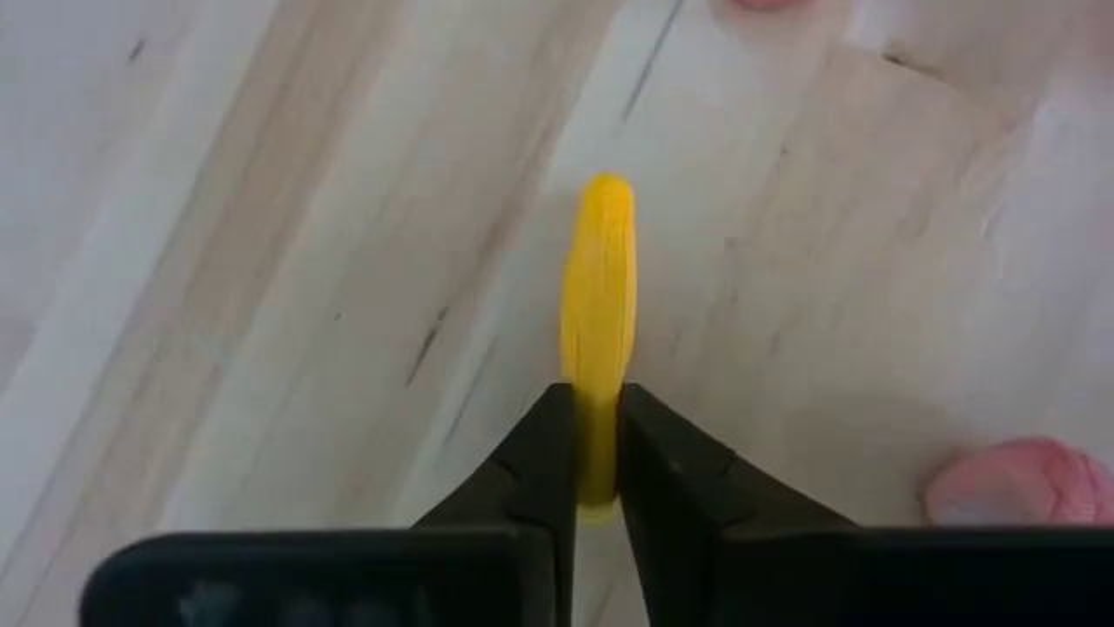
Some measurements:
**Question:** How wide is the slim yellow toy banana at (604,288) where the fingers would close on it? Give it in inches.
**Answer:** 0.5 inches wide.

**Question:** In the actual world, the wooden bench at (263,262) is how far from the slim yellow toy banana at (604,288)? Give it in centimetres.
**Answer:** My estimate is 7.5 centimetres.

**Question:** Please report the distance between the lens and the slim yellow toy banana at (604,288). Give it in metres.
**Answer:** 0.103 metres.

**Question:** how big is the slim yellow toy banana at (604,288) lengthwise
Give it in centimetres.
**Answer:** Probably 6.4 centimetres.

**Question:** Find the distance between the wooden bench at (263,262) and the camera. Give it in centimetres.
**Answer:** Its depth is about 12.2 centimetres.

